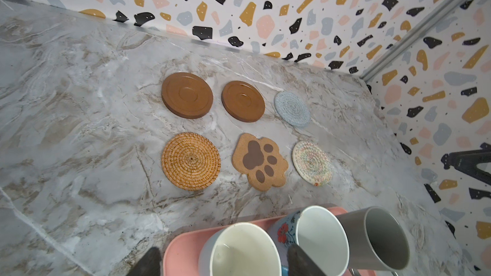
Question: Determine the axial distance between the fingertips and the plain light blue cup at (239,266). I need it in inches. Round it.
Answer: 4

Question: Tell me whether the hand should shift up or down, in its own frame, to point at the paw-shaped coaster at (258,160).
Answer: down

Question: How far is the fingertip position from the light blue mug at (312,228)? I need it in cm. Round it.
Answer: 23

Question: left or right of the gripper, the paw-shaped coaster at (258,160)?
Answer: right

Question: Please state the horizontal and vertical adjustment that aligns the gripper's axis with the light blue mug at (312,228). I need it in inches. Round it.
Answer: right by 5 and down by 5

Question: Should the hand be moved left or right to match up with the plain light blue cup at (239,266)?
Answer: right

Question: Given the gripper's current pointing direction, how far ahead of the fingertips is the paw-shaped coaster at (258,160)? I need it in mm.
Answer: 267

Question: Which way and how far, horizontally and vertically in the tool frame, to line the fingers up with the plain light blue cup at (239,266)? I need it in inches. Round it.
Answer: right by 1 and down by 7

